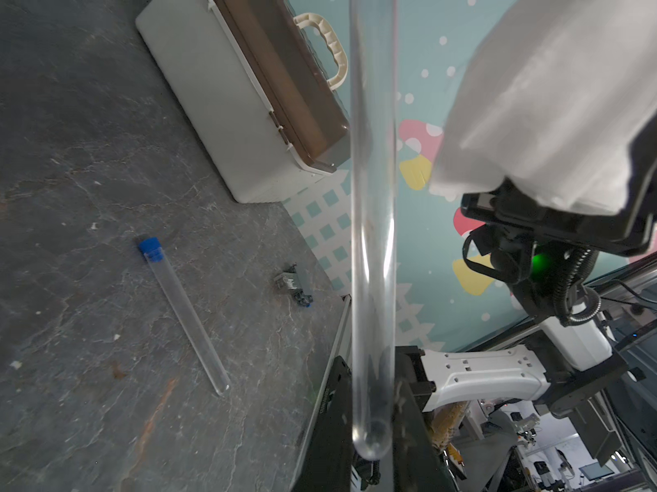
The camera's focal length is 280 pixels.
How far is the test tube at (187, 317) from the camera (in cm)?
26.0
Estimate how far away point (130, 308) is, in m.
0.231
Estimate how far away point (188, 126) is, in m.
0.424
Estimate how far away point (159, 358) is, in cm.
23.3
